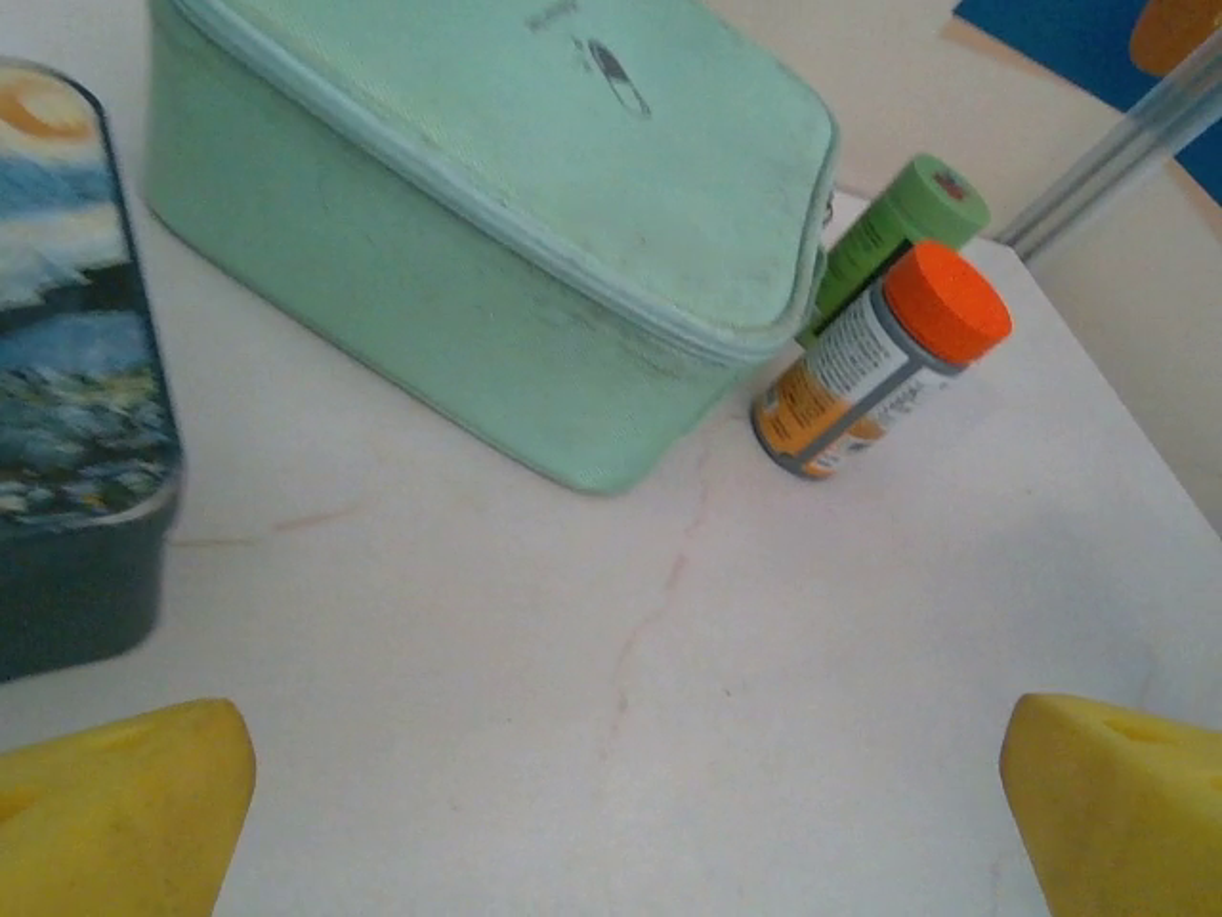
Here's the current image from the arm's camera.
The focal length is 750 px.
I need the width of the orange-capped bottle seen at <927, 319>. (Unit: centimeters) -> 5.0 cm.
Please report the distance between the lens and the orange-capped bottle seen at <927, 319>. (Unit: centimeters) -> 28.9 cm.
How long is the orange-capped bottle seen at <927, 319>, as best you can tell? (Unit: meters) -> 0.116 m.
